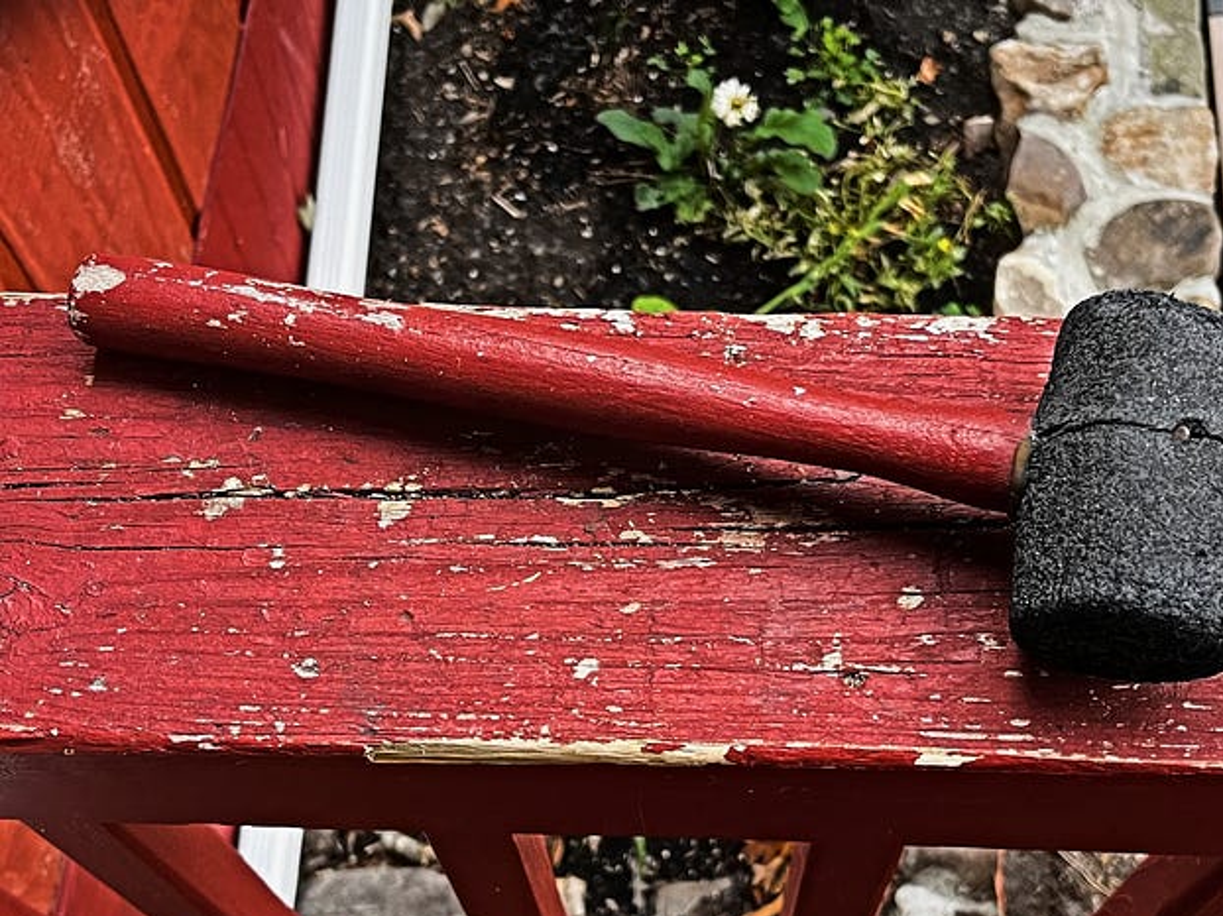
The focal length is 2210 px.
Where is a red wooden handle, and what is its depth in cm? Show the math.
Position in the image: (541, 374)
Endpoints: (69, 295), (1013, 453)
Apparent size = sqrt((1013 - 69)^2 + (453 - 295)^2) = 957 px
Real size ≈ 27.2 cm
Distance from the camera = focal length * real size / apparent size = 2210 * 27.2 / 957 = 62.8 cm
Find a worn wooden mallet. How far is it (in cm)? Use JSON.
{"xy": [1072, 482], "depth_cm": 58.7}
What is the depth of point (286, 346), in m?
0.635
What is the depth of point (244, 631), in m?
0.625
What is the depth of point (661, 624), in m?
0.625
